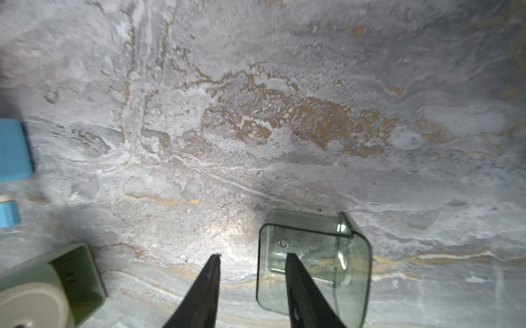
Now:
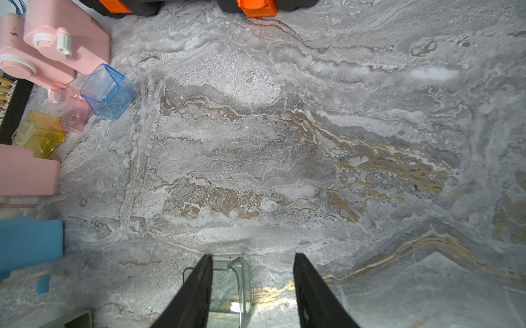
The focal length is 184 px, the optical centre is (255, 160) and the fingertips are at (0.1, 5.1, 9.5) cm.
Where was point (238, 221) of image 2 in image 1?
[342, 158]
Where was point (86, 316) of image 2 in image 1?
[82, 252]
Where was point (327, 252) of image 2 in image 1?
[495, 222]
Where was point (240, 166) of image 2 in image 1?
[362, 63]
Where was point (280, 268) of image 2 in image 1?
[404, 234]
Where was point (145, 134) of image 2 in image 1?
out of view
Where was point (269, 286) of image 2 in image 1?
[379, 254]
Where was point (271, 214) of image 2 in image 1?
[407, 154]
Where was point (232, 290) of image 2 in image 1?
[318, 252]
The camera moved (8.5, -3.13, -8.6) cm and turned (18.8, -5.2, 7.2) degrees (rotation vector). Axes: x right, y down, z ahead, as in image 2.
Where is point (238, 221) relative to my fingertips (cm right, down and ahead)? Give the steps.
Match in image 1: (342, 158)
Lens distortion: small
Corrected for the turn = (342, 158) rotated by (-18.8, 5.2, -7.2) degrees = (371, 208)
Shift in x = 371 - 238 = 133 px
Pixels from centre = 371 - 255 = 116 px
Depth = (focal length * move right - pixels from centre * move ahead) / shift = (184 * 8.5 - 116 * (-8.6)) / 133 = (1564 - (-997.6)) / 133 = 2561.6 / 133 = 19.3 cm
Right of the camera ≈ -1.7 cm
Down from the camera ≈ 5.9 cm
From the fingertips = (right, down, depth) - fingertips = (-1.7, 5.9, 19.3) - (0.1, 5.1, 9.5) = (-1.8, 0.8, 9.8) cm
Between the fingers? no
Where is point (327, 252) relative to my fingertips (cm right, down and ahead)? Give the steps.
Match in image 1: (495, 222)
Lens distortion: small
Corrected for the turn = (495, 222) rotated by (-18.8, 5.2, -7.2) degrees = (610, 272)
Shift in x = 610 - 327 = 283 px
Pixels from centre = 610 - 255 = 355 px
Depth = (focal length * move right - pixels from centre * move ahead) / shift = (184 * 8.5 - 355 * (-8.6)) / 283 = (1564 - (-3053)) / 283 = 4617 / 283 = 16.3 cm
Right of the camera ≈ 6.4 cm
Down from the camera ≈ 7.6 cm
From the fingertips = (right, down, depth) - fingertips = (6.4, 7.6, 16.3) - (0.1, 5.1, 9.5) = (6.3, 2.5, 6.8) cm
Between the fingers? no
